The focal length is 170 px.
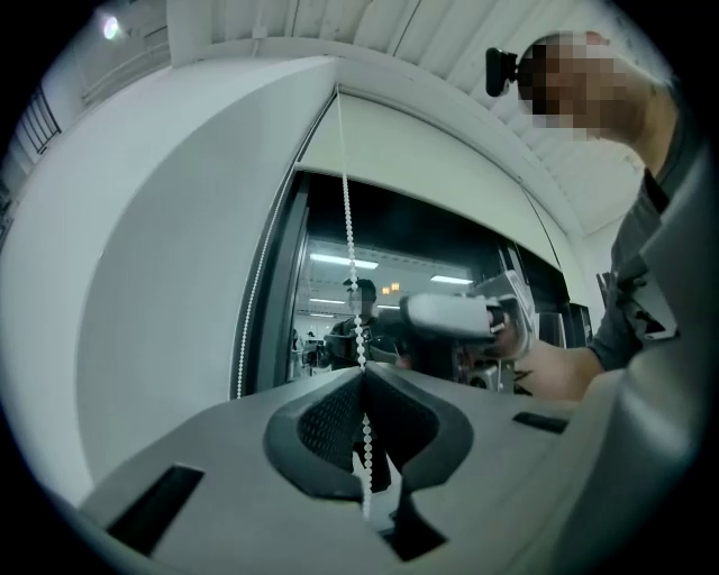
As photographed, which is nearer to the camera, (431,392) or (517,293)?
(431,392)

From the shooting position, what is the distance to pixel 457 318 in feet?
0.44

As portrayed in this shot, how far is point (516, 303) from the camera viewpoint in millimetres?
144

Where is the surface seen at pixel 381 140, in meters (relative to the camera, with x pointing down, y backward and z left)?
(-0.539, -0.511, -0.078)

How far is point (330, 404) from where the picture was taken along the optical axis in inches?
2.71

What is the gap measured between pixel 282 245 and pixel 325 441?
1.194ft

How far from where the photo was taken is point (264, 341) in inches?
10.81

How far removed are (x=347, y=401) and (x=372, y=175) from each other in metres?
0.49

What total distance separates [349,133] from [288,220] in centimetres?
42.2

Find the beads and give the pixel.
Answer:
(351,247)

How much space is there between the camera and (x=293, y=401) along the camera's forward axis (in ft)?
0.20

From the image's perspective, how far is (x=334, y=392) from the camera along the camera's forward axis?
7.2 cm

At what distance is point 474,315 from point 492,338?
0.04 metres

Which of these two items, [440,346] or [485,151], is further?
[485,151]

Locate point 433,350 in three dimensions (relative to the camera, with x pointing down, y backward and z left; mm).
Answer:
(68, -163, -76)

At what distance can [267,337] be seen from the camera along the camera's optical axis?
0.917 ft

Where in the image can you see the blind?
(449,156)

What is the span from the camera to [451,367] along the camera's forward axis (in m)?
0.16

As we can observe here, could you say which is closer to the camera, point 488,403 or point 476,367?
point 488,403
